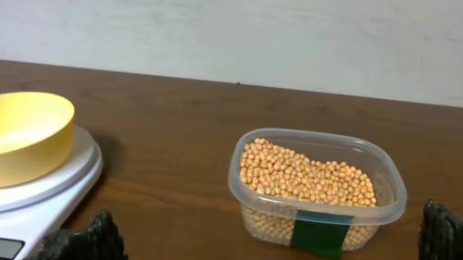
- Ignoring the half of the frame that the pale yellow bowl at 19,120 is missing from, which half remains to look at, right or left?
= left
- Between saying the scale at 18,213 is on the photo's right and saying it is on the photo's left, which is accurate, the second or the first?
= the second
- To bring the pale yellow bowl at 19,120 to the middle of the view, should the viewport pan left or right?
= left
